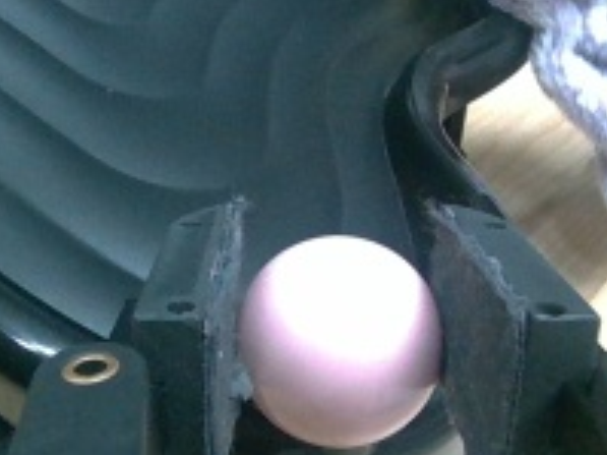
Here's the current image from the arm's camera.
| straight-line distance the point at (202,227) to the point at (468,377) (cm) | 4.3 |
| dist the point at (41,444) to the point at (532,123) (cm) | 39.4 |
| closer one (the point at (303,190), the point at (202,227)) | point at (202,227) |
| sensor-to-point at (532,123) distance (cm) | 40.9 |
